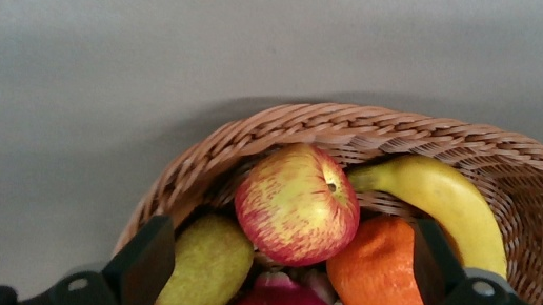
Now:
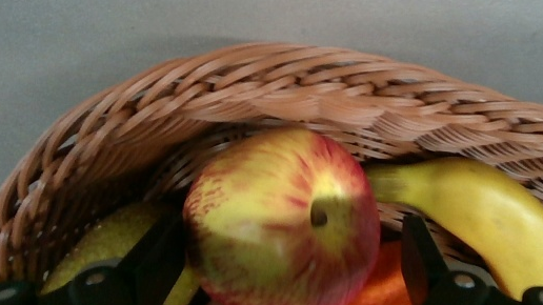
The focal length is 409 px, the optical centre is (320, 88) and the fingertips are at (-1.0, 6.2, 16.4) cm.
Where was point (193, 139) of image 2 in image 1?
[231, 169]
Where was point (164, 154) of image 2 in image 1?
[214, 182]
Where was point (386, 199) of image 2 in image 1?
[366, 189]
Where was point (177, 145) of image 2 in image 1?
[221, 175]
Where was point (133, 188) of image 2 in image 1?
[196, 208]
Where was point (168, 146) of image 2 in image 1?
[217, 176]
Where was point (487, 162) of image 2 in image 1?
[427, 155]
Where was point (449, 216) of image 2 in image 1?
[407, 193]
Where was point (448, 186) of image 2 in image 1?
[404, 174]
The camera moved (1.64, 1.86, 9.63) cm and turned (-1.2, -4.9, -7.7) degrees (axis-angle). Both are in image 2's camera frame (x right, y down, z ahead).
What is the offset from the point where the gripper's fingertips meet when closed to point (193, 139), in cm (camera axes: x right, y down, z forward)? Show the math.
In image 1: (231, 169)
Lens distortion: small
With the camera's turn undone = (231, 169) rotated by (1.2, 4.9, 7.7) degrees = (258, 149)
Shift in x = 258 - 193 = 65 px
Pixels from centre = 258 - 320 = -62 px
Depth = (focal length * move right - pixels from centre * move ahead) / shift = (409 * 1.64 - (-62) * 9.63) / 65 = (670.76 - (-597.06)) / 65 = 1267.82 / 65 = 19.5 cm
Right of the camera = (x - centre x) * depth / focal length = (193 - 320) * 19.5 / 409 = -6.1 cm
Down from the camera = (y - centre y) * depth / focal length = (139 - 88) * 19.5 / 409 = 2.4 cm
From the fingertips = (right, down, depth) - fingertips = (-6.1, 2.4, 19.5) - (-1.0, 6.2, 16.4) = (-5.1, -3.8, 3.1) cm
Would the fingertips close on that exact spot? no
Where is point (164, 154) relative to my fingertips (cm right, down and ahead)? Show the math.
In image 1: (214, 182)
Lens distortion: small
With the camera's turn undone = (214, 182) rotated by (1.2, 4.9, 7.7) degrees = (240, 159)
Shift in x = 240 - 164 = 76 px
Pixels from centre = 240 - 320 = -80 px
Depth = (focal length * move right - pixels from centre * move ahead) / shift = (409 * 1.64 - (-80) * 9.63) / 76 = (670.76 - (-770.4)) / 76 = 1441.16 / 76 = 19.0 cm
Right of the camera = (x - centre x) * depth / focal length = (164 - 320) * 19.0 / 409 = -7.2 cm
Down from the camera = (y - centre y) * depth / focal length = (154 - 88) * 19.0 / 409 = 3.1 cm
From the fingertips = (right, down, depth) - fingertips = (-7.2, 3.1, 19.0) - (-1.0, 6.2, 16.4) = (-6.2, -3.1, 2.6) cm
Would the fingertips close on that exact spot? no
